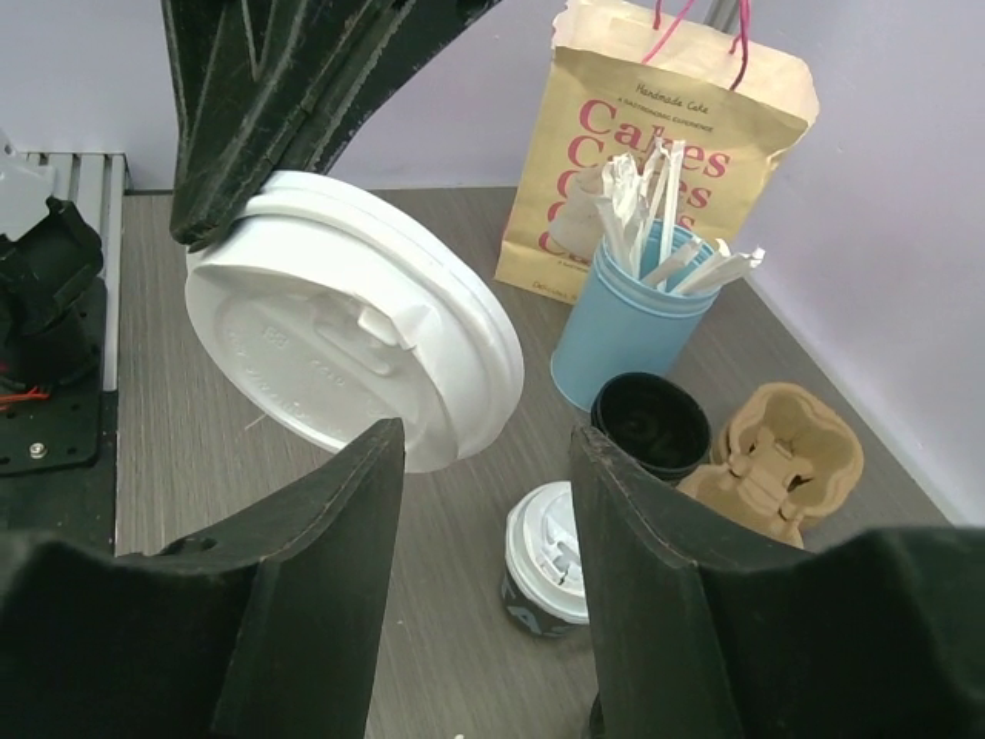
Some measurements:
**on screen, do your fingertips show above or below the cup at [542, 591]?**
above

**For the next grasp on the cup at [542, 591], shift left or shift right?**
right

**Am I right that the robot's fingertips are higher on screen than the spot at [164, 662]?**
yes

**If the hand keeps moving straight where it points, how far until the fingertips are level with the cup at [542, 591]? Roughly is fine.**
4 cm

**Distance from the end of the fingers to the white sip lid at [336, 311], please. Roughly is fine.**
5 cm

